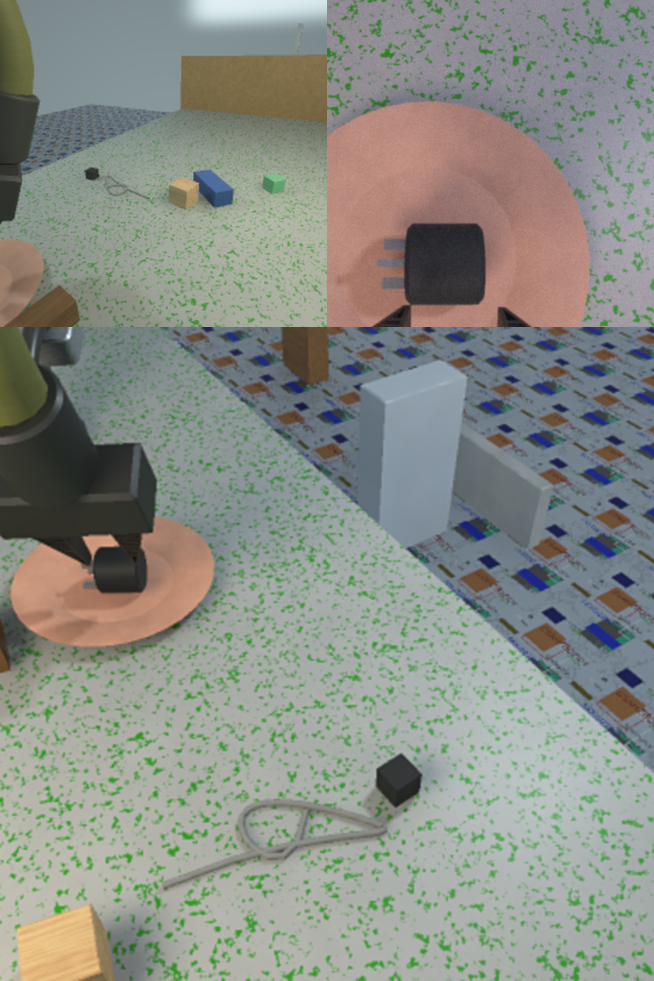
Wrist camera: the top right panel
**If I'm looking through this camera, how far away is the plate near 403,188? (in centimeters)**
Around 23.6cm

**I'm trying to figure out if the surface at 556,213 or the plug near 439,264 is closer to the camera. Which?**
The plug near 439,264

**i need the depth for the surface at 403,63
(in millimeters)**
Around 264mm

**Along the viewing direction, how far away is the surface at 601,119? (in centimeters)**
Around 27.2cm

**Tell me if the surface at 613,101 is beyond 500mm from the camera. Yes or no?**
No

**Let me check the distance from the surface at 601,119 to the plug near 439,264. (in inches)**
Around 6.3in

